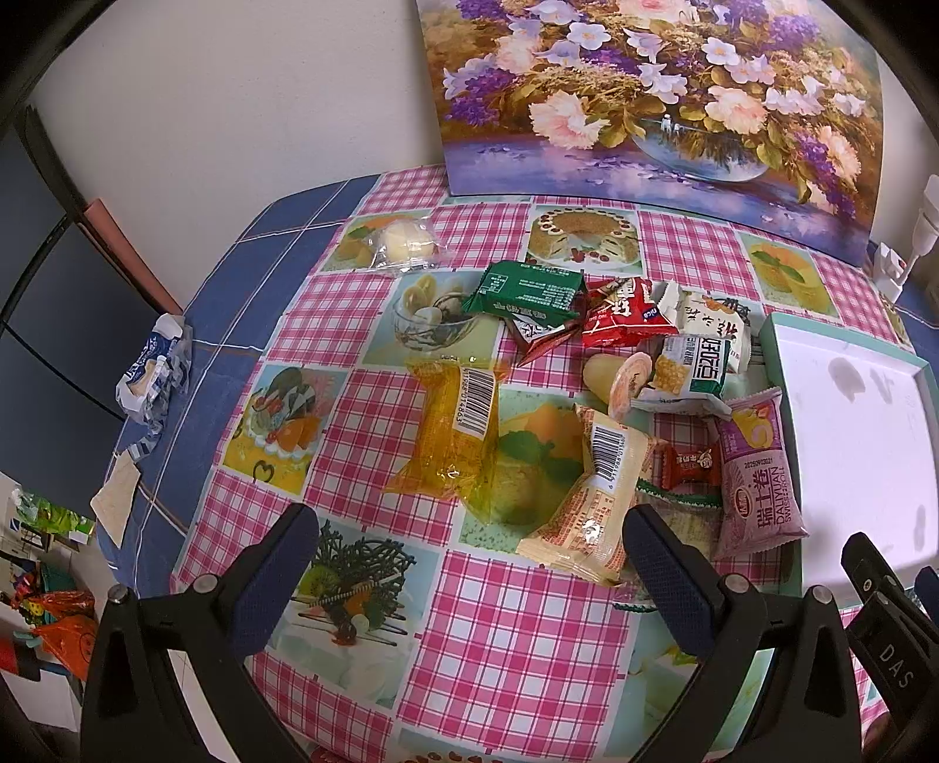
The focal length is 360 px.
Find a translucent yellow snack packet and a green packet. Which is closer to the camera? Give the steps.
Translucent yellow snack packet: at (458, 430), depth ≈ 21.0 cm
Green packet: at (546, 295), depth ≈ 23.7 cm
Compare the depths: 21.0 < 23.7
Closer: translucent yellow snack packet
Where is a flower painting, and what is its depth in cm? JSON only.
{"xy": [679, 131], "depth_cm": 25.9}
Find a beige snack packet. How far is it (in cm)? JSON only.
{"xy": [581, 542], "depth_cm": 17.3}
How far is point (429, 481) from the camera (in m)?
0.210
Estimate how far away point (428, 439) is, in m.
0.208
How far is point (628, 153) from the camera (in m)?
0.306
